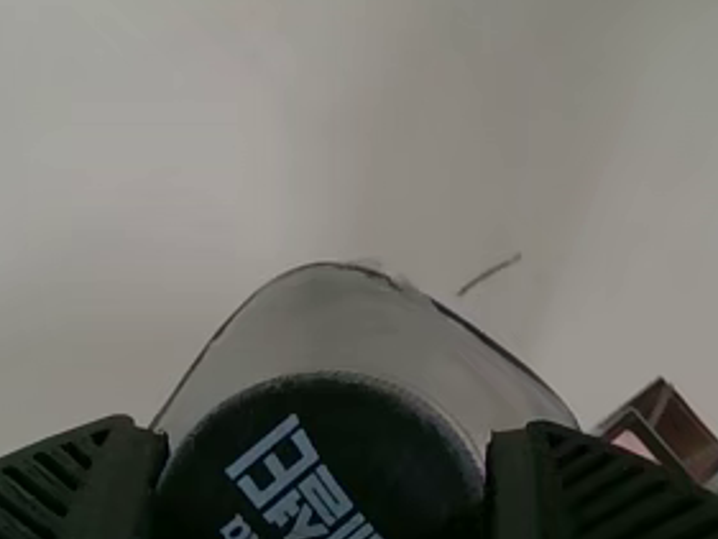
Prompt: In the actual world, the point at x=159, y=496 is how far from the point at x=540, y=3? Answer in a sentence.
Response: The 3D distance between the point at x=159, y=496 and the point at x=540, y=3 comes to 24.0 cm.

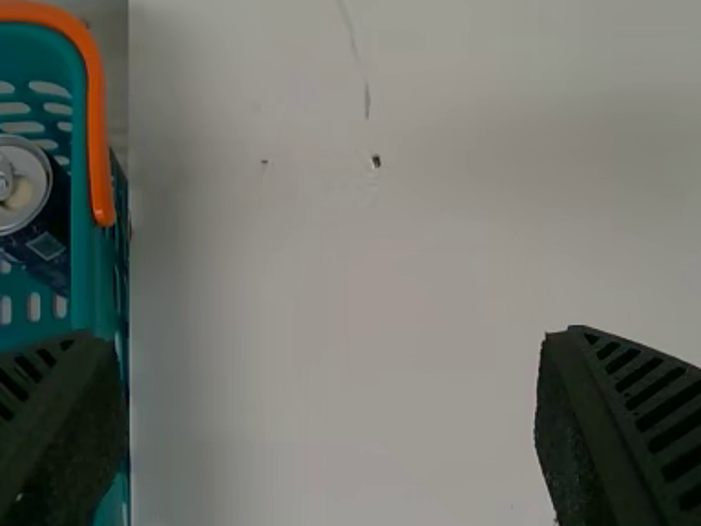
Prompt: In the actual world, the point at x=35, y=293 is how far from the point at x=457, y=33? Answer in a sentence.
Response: The 3D distance between the point at x=35, y=293 and the point at x=457, y=33 comes to 33.1 cm.

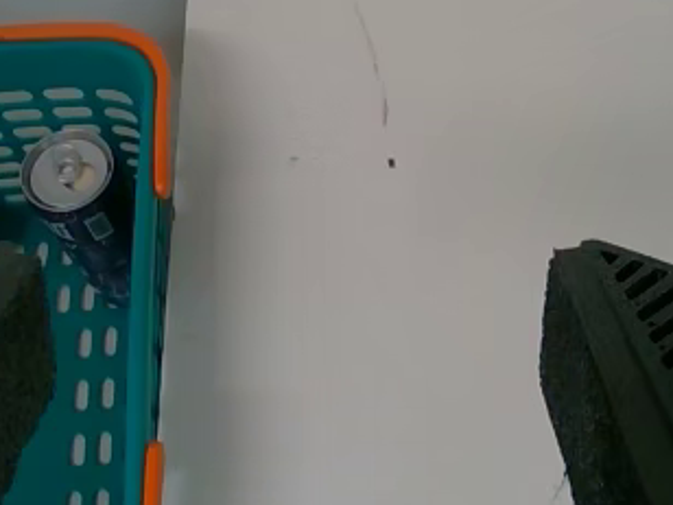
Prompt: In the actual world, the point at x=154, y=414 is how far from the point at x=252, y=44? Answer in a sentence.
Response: The 3D distance between the point at x=154, y=414 and the point at x=252, y=44 comes to 24.2 cm.

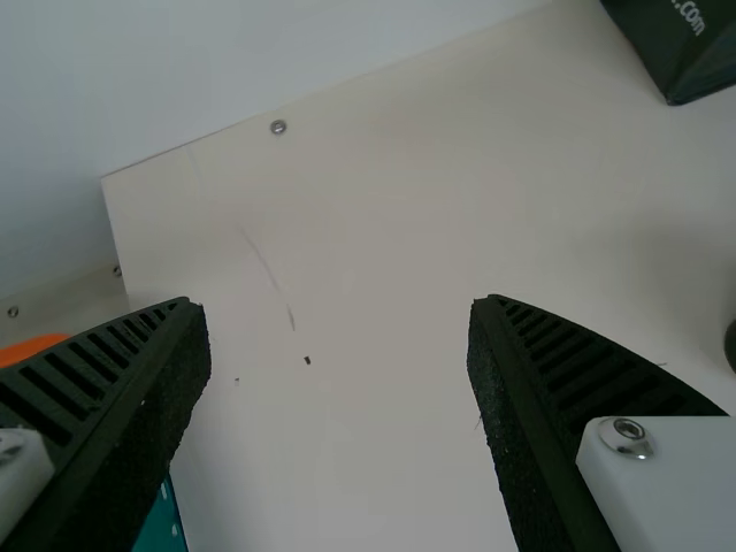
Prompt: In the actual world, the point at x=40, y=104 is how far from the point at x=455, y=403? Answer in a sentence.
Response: The 3D distance between the point at x=40, y=104 and the point at x=455, y=403 comes to 36.8 cm.

